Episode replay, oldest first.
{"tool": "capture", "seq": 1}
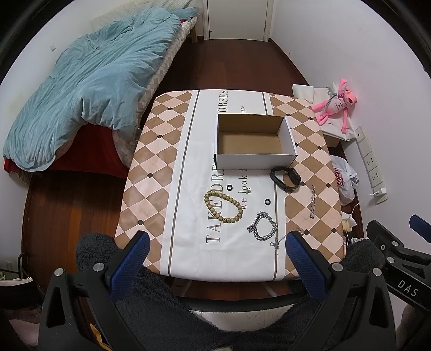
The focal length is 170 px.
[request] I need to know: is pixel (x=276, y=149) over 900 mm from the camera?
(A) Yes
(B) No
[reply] B
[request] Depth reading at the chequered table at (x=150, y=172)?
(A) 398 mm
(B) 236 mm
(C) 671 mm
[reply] A
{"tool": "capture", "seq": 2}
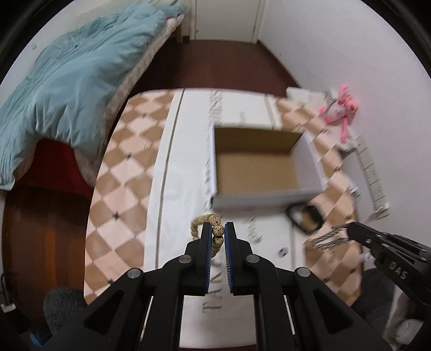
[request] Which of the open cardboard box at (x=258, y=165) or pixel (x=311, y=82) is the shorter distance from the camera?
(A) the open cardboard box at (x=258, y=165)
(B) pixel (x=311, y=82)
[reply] A
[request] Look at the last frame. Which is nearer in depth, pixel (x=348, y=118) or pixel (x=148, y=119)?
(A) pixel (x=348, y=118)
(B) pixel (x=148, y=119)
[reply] B
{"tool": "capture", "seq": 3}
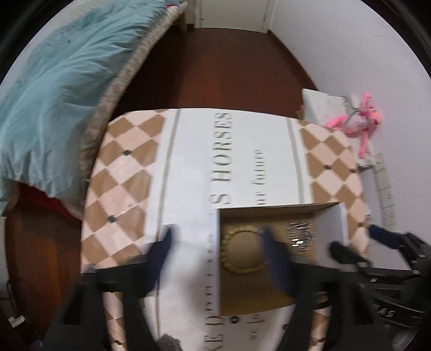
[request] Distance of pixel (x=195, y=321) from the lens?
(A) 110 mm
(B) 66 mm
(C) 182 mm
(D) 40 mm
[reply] C
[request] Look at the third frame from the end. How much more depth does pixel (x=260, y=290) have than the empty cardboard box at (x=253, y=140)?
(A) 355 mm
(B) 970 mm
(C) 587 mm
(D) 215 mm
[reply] D
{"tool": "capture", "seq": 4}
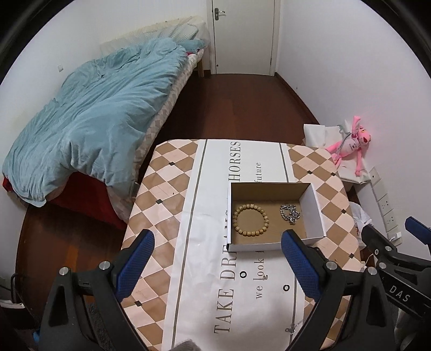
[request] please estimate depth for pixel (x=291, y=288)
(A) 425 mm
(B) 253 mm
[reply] B
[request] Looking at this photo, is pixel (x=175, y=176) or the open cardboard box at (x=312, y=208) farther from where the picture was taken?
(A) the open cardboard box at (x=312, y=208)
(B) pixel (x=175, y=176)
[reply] B
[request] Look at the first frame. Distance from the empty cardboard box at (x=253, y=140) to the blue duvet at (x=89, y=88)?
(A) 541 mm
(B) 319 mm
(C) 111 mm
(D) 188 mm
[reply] A
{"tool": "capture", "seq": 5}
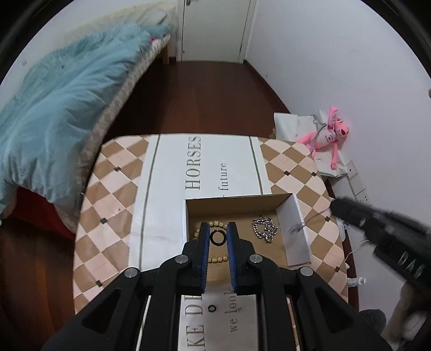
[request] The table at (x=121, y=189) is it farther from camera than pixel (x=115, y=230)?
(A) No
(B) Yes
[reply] B
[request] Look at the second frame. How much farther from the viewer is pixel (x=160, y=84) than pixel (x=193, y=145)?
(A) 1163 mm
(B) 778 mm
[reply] B
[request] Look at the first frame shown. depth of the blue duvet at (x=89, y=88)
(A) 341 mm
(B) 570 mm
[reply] A
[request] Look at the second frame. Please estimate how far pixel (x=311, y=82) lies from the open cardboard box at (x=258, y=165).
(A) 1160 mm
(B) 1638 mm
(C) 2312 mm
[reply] A
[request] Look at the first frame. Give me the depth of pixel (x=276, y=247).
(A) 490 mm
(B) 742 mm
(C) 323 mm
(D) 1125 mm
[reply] C
